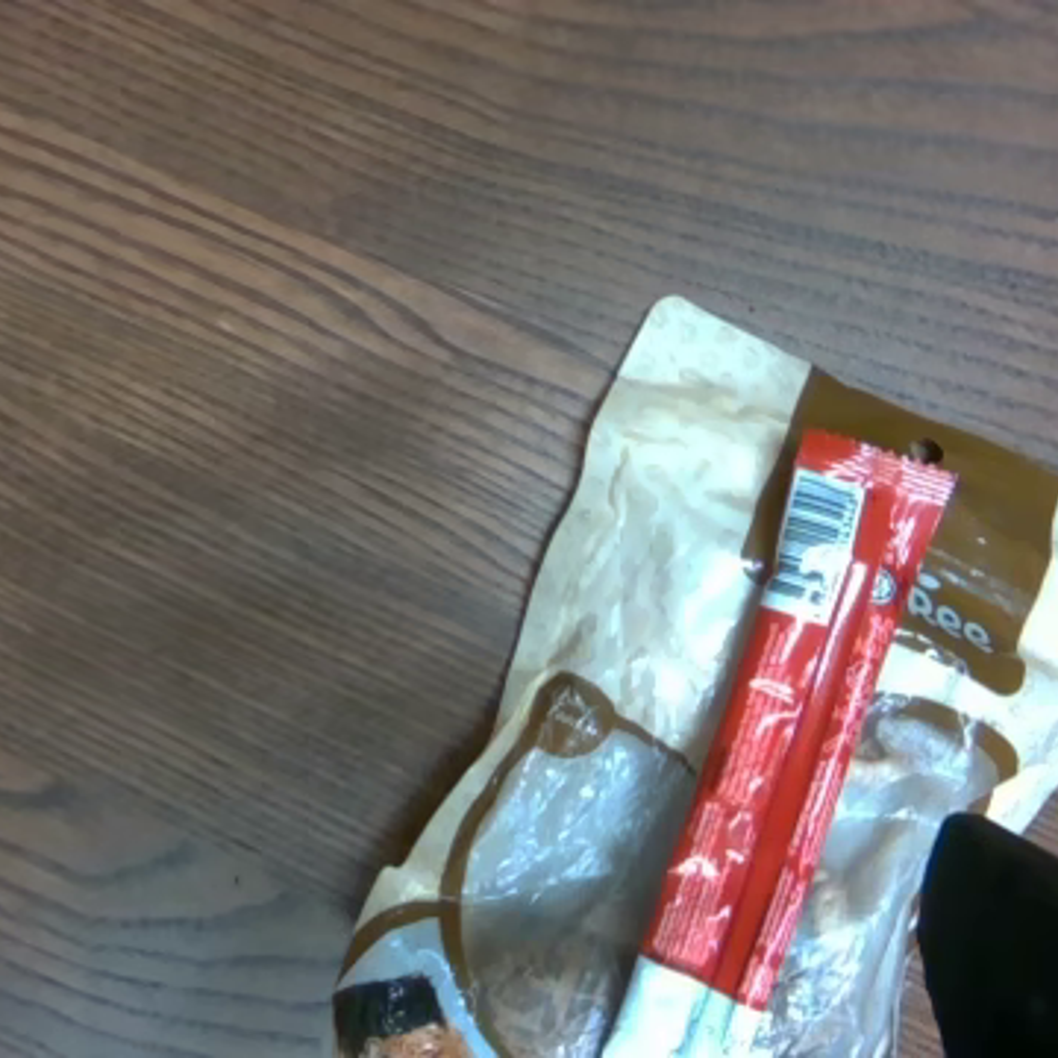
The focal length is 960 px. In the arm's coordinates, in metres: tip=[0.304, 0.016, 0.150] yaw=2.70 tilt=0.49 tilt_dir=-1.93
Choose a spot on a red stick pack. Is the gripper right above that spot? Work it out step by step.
Red stick pack: at (868, 498)
Where the gripper would land: (428, 679)
Offset right in the image ≈ 0.099 m
Offset up in the image ≈ 0.047 m
Image right, in the arm's axes = (cos(yaw), sin(yaw)) = (cos(2.70), sin(2.70)) = (-0.904, 0.427)
Image up, in the arm's axes = (-sin(yaw), cos(yaw)) = (-0.427, -0.904)
Move = offset right * image right + offset up * image up = 0.099 * (-0.904, 0.427) + 0.047 * (-0.427, -0.904) = (-0.110, 0.000) m
Goal = tip + move = (0.304, 0.016) + (-0.110, 0.000) = (0.194, 0.016) m
Distance to move = sqrt((-0.110)^2 + 0.000^2) = 0.110 m
Lined up (within 0.02 m)? 0.110 >= 0.02, so no
